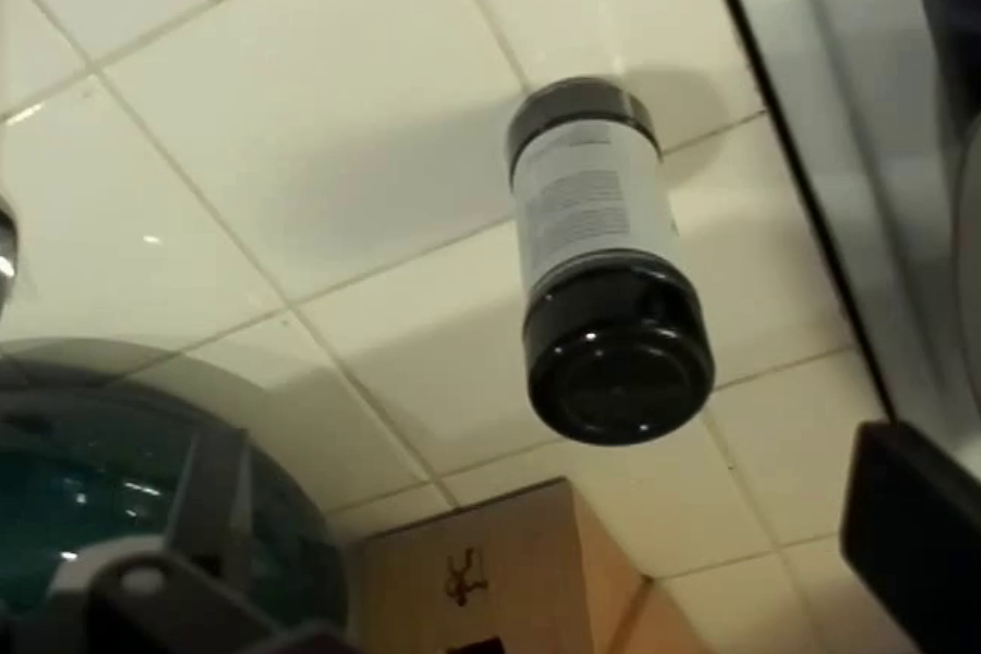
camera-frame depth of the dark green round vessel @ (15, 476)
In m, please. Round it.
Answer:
Approximately 0.39 meters.
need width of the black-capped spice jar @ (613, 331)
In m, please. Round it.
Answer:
Approximately 0.04 meters.
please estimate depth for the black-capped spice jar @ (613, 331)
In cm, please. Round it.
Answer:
Approximately 26 centimeters.
